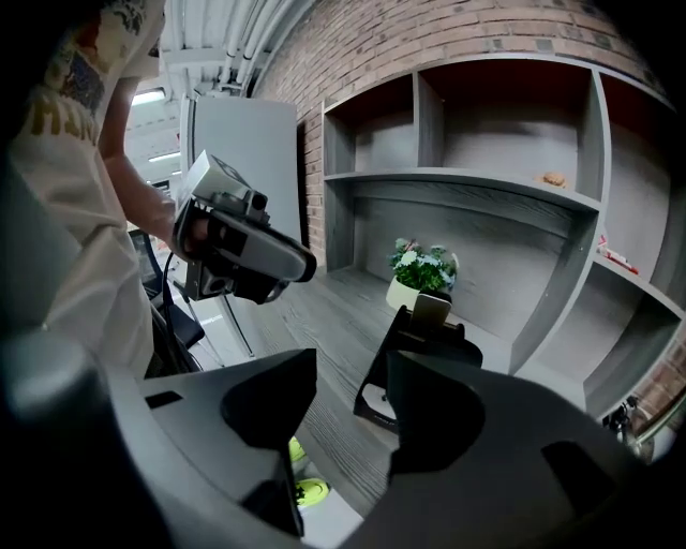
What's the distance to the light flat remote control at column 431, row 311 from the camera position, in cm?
Around 18.0cm

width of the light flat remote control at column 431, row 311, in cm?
Around 4.2cm

